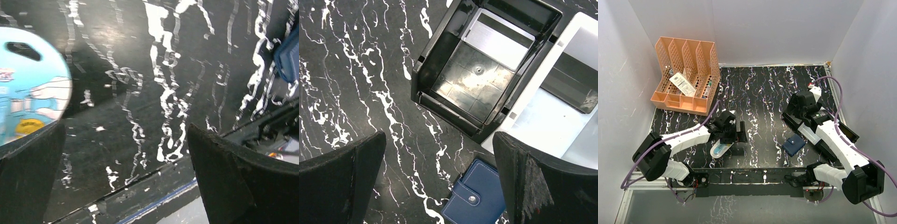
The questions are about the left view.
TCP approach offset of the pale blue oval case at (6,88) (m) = 0.01
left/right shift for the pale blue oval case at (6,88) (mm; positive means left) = 80
